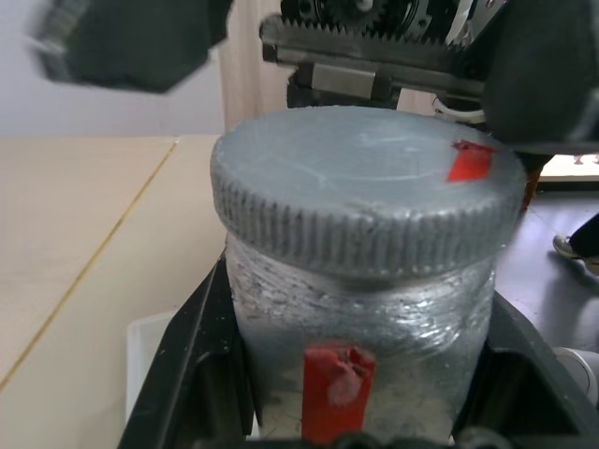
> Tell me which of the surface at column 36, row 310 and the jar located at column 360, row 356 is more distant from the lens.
the surface at column 36, row 310
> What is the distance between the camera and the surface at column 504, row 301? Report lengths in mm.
approx. 72 mm
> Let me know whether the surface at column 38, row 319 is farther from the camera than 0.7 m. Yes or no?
no
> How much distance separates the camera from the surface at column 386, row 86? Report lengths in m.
approx. 0.095 m
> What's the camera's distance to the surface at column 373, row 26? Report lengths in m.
approx. 0.097 m
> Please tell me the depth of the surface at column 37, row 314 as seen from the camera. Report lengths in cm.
approx. 29.5 cm
